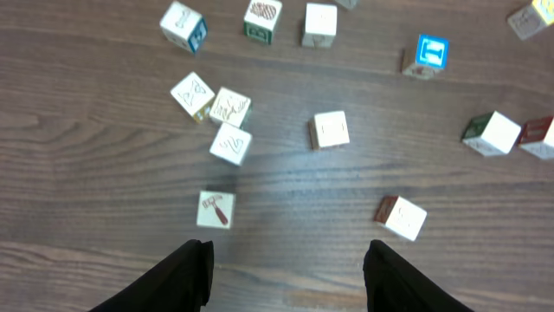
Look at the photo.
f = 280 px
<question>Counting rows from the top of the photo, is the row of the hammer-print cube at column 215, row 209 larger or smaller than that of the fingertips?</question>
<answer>The row number is smaller for the hammer-print cube at column 215, row 209.</answer>
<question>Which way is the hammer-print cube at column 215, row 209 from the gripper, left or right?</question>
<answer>I'm going with left.</answer>
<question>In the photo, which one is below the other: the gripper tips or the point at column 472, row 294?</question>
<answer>The point at column 472, row 294 appears below the gripper tips in the photo.</answer>
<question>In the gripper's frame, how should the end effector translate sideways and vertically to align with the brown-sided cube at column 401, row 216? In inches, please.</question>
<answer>Move 4.5 inches to the right and 3.5 inches down.</answer>
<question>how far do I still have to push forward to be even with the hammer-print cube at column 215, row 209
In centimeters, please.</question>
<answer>13.2 centimeters more.</answer>
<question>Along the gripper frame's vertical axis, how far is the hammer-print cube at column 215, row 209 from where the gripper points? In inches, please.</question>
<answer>Shift 3.1 inches down.</answer>
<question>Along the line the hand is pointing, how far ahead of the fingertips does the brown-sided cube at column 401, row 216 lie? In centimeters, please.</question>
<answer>13.7 centimeters in the pointing direction.</answer>
